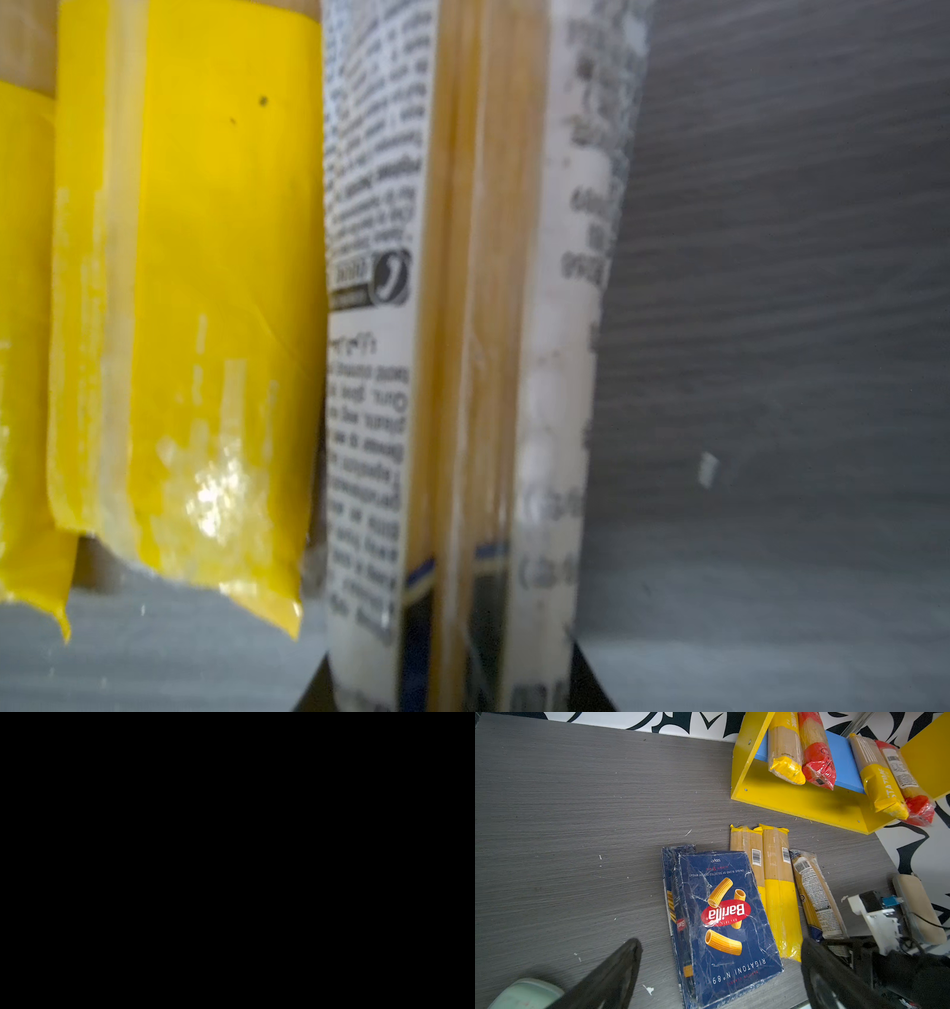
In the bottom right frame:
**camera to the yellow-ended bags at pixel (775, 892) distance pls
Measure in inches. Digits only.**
15.0

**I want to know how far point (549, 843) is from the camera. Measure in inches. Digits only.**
12.5

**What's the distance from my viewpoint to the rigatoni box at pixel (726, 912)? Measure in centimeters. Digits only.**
27.0

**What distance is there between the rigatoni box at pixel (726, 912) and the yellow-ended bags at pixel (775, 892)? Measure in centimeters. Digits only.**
16.3

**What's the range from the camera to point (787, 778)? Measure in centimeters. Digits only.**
33.8

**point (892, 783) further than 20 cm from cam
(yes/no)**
yes

